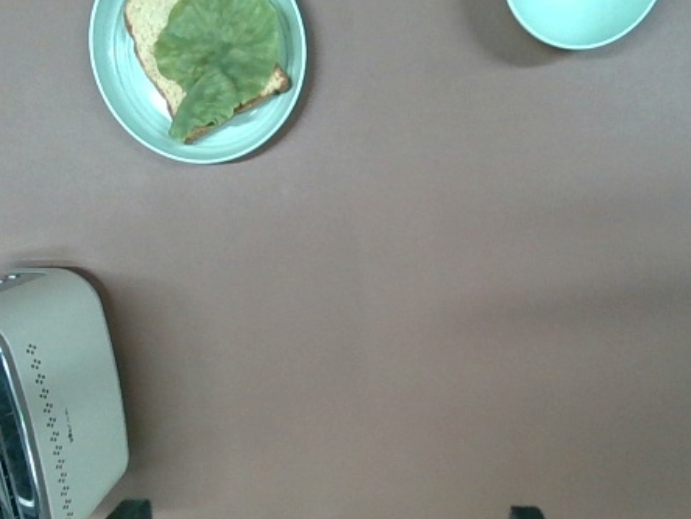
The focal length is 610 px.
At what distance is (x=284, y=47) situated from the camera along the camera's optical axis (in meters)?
0.565

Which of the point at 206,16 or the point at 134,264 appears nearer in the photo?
the point at 206,16

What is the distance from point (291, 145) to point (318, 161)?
0.029m

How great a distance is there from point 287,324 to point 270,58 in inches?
10.13

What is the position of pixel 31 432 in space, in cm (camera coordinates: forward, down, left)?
(48.9, 14.2, 25.6)

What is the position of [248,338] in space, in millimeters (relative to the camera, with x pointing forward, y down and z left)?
(635, 84, 102)

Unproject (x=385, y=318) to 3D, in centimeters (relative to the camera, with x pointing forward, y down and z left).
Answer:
(62.0, 6.2, -4.1)

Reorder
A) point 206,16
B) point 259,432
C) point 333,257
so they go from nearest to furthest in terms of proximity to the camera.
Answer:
point 206,16 → point 333,257 → point 259,432

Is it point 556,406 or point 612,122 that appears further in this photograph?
point 556,406

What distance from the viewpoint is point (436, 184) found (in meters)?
0.592

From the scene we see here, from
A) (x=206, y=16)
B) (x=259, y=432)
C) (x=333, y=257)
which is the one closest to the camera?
(x=206, y=16)

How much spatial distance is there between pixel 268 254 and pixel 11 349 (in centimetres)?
24.4

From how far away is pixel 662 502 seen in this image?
630 mm

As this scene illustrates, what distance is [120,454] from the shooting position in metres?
0.634

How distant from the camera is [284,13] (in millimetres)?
561

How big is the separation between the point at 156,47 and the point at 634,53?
0.435m

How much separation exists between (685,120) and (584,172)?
4.02 inches

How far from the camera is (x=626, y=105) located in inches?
22.27

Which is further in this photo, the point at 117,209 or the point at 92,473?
the point at 117,209

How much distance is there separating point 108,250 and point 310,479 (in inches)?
12.89

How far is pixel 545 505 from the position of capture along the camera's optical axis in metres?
0.642

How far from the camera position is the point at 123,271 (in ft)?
2.078

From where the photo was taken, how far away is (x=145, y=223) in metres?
0.622
